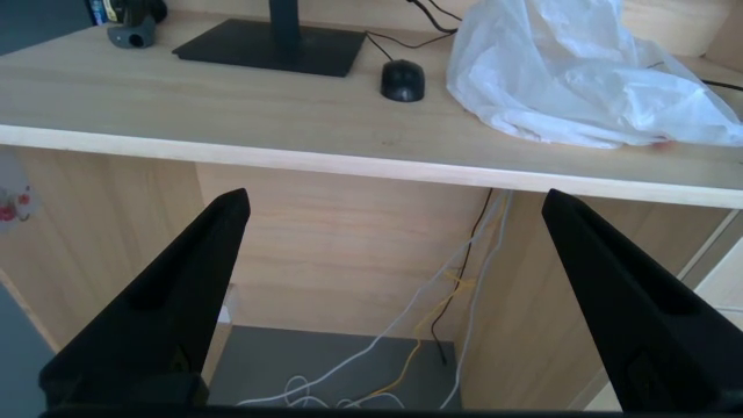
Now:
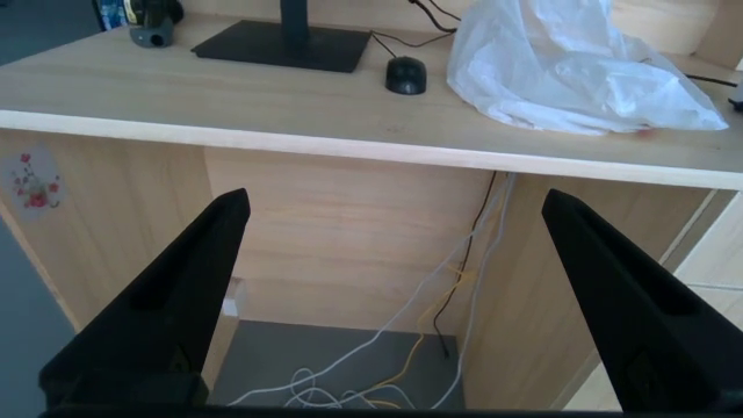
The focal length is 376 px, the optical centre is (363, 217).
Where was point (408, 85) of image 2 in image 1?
[404, 91]
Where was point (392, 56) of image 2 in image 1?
[389, 59]
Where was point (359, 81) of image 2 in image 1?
[352, 87]
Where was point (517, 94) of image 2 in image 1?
[523, 103]
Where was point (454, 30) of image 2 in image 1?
[454, 31]
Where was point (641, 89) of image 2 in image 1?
[661, 101]
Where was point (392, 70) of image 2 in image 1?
[388, 74]
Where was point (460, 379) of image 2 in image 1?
[458, 387]
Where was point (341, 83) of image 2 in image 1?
[334, 88]
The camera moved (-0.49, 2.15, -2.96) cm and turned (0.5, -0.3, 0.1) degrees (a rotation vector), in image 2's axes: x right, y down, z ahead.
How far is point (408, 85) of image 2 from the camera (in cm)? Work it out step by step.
Same point in image 1: (404, 91)
Lens distortion: small
Corrected for the turn = (404, 91) rotated by (-0.5, 0.3, -0.1) degrees = (406, 94)
Shift in y = 94 - 85 = 9 px, too small to triangulate
Depth ≈ 43.3 cm
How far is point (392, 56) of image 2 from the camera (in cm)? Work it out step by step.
Same point in image 1: (389, 59)
Lens distortion: small
Corrected for the turn = (389, 59) rotated by (-0.5, 0.3, -0.1) degrees = (391, 63)
Shift in y = 63 - 56 = 7 px, too small to triangulate
Depth ≈ 54.3 cm
